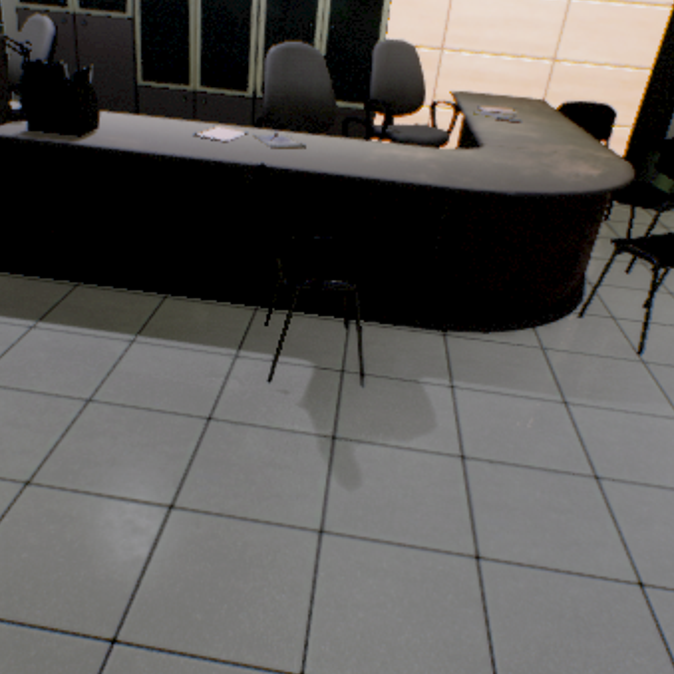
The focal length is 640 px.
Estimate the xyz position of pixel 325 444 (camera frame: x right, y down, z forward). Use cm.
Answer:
(-6, 42, 246)

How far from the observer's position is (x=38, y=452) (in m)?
2.21

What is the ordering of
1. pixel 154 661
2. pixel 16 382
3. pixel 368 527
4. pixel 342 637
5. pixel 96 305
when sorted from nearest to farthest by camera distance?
pixel 154 661 < pixel 342 637 < pixel 368 527 < pixel 16 382 < pixel 96 305

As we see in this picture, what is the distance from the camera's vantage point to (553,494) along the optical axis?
238 cm

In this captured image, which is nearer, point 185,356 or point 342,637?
point 342,637

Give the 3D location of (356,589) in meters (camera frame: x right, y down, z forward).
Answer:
(0.05, 0.75, 1.89)

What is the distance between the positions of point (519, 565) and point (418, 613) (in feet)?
1.34

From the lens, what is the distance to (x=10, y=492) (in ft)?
6.66

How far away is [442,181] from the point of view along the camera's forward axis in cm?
306

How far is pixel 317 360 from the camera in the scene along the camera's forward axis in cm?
300

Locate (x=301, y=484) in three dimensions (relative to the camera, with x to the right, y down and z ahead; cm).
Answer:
(-14, 52, 225)

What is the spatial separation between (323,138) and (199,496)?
90.7 inches

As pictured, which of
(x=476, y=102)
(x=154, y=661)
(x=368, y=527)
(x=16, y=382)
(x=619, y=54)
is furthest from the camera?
(x=619, y=54)

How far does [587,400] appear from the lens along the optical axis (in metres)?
2.98

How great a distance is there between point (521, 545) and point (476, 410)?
0.76 m

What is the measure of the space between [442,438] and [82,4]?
507cm

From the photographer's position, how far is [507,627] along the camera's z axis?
185cm

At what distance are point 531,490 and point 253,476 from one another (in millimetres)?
1016

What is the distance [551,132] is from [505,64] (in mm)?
1774

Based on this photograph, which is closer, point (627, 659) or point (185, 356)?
point (627, 659)

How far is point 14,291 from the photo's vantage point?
3.25 meters

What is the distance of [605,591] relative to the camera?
202cm

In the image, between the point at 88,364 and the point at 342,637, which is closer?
the point at 342,637
